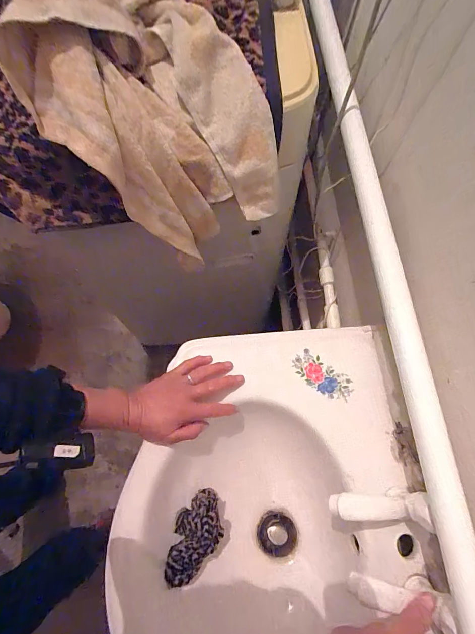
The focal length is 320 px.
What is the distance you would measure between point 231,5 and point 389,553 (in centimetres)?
75.4

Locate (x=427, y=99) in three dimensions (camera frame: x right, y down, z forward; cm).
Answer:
(22.5, -25.3, 40.7)

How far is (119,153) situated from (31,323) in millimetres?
1061

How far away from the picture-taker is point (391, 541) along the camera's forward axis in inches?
15.11

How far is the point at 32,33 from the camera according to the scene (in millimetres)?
363

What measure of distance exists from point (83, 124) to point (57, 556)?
100.3cm

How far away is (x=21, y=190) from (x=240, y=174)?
0.990 ft

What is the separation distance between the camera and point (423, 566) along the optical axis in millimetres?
369

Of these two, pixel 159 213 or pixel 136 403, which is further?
pixel 159 213

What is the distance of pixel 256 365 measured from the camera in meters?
0.47

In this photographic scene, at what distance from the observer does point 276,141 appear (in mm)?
445

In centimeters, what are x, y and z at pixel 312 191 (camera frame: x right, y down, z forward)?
(14.0, -22.8, 62.5)

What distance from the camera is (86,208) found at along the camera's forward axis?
1.668ft

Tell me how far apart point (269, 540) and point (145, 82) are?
0.64m

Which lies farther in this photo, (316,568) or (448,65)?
(316,568)

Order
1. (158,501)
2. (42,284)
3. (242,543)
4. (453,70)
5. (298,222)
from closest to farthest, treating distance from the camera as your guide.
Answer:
1. (453,70)
2. (158,501)
3. (242,543)
4. (298,222)
5. (42,284)

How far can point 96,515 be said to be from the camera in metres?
0.93

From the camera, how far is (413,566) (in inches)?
14.67

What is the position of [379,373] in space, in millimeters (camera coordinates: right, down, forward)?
(210, 86, 472)

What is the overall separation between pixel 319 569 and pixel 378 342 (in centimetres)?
34.7

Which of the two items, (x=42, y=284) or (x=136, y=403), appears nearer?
(x=136, y=403)

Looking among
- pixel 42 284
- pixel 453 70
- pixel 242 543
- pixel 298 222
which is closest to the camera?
pixel 453 70

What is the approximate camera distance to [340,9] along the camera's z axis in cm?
60.9
